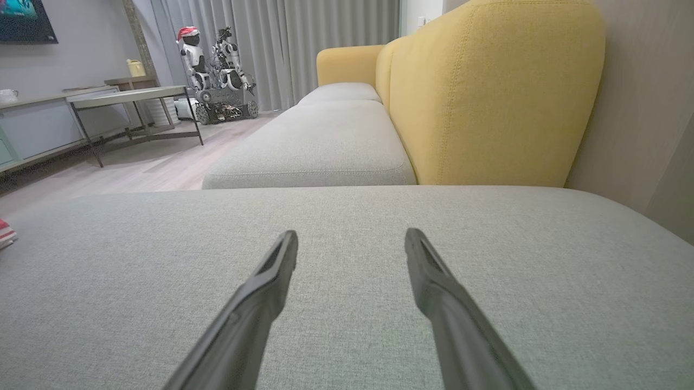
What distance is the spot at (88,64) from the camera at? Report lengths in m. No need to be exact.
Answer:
2.35 metres
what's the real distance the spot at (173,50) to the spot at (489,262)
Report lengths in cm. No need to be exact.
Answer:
443 centimetres
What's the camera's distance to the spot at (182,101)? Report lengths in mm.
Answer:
3176 millimetres
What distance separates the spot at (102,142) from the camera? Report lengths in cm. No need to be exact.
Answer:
241 centimetres
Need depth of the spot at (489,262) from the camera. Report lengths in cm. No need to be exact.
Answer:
27 centimetres
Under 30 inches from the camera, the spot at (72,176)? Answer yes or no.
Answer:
no
